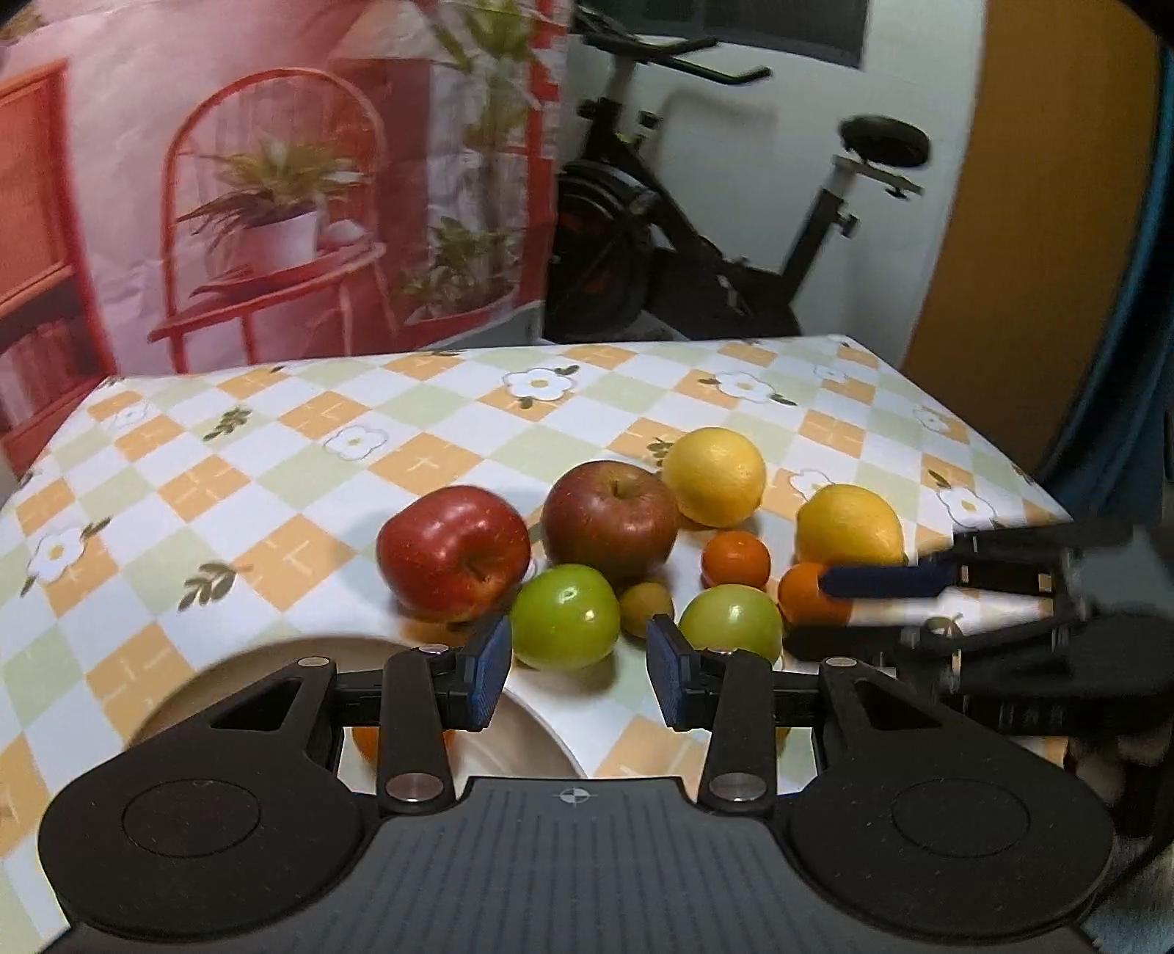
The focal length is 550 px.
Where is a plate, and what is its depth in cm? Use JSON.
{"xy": [519, 746], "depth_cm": 19.2}
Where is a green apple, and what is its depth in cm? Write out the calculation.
Location: (564, 617)
Endpoints: (559, 565), (570, 669)
Apparent size = √((570 - 559)² + (669 - 565)²) = 105 px
Physical size ≈ 4.4 cm
Distance from the camera = focal length · physical size / apparent size = 550 · 4.4 / 105 = 23.0 cm
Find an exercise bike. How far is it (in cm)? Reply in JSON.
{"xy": [609, 273], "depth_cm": 132.9}
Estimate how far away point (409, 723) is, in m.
0.08
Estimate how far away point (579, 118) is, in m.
1.15
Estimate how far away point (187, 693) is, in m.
0.17
